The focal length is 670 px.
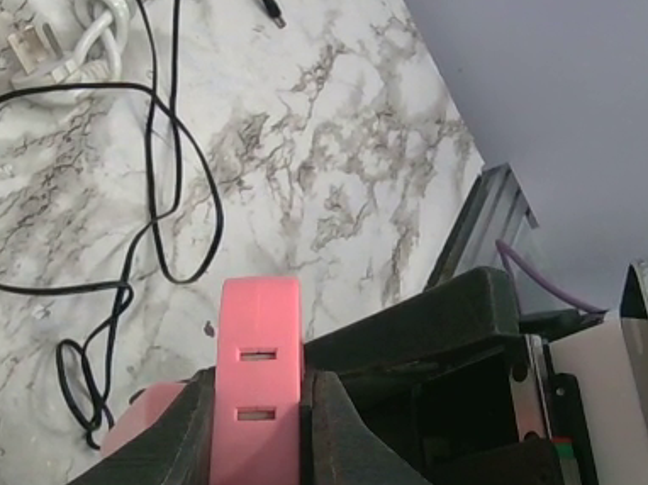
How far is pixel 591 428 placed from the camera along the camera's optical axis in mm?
174

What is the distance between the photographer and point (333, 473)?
0.087m

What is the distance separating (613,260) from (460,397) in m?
0.676

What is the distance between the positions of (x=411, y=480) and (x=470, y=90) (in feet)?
2.349

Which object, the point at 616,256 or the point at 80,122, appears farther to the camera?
the point at 616,256

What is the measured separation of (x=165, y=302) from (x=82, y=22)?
159mm

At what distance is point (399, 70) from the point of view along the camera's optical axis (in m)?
0.658

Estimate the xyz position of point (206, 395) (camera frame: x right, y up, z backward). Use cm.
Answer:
(-2.2, -2.9, -12.3)

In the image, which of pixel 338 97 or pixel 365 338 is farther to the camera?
pixel 338 97

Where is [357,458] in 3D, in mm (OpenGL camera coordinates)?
(5, -31, -92)

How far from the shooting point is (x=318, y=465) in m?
0.092

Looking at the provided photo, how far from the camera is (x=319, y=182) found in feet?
1.676

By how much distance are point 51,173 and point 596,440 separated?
275 millimetres

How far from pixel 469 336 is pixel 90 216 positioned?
231 millimetres

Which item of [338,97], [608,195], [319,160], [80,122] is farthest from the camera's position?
[608,195]

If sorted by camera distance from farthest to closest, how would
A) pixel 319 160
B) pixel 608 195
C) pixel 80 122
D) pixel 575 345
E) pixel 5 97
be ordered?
pixel 608 195
pixel 319 160
pixel 80 122
pixel 5 97
pixel 575 345

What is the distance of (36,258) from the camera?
1.024ft

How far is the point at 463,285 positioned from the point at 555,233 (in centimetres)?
68.0

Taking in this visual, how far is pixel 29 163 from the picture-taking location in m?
0.323

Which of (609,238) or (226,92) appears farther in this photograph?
(609,238)

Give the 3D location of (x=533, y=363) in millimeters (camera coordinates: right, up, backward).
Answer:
(59, -34, -187)

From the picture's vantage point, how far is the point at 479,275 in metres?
0.183

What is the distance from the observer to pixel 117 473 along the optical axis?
0.085m
